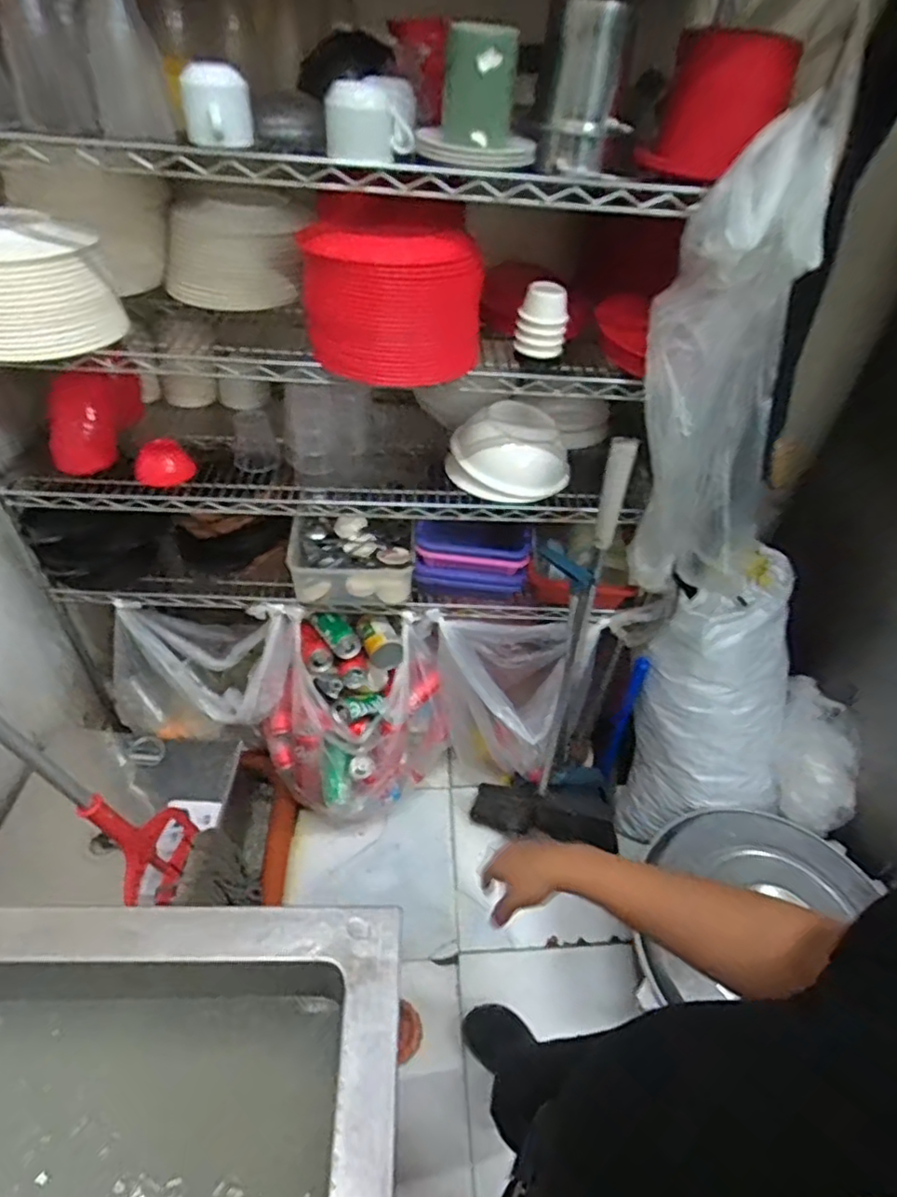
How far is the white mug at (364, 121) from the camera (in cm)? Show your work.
Edges: (324, 121), (415, 121)
Actual size ≈ 11.3 cm
Size in pixels = 415 - 324 = 91 px
Focal length ≈ 630 px
Distance = focal length * actual size / size in pixels = 630 * 11.3 / 91 = 78.2 cm
